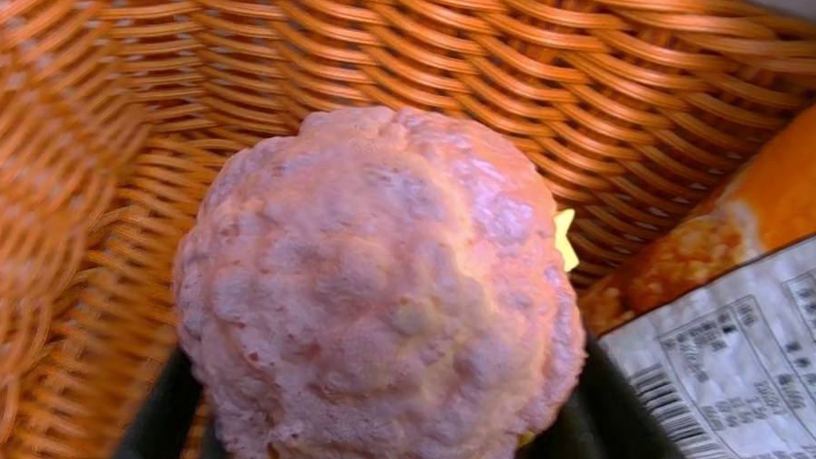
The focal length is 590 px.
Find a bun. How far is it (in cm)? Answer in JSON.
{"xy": [375, 315], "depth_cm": 7.8}
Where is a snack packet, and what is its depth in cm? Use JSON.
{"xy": [773, 368], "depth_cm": 10.4}
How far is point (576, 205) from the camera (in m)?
0.163
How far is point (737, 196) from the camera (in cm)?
11.8
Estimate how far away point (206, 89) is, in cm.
16.8
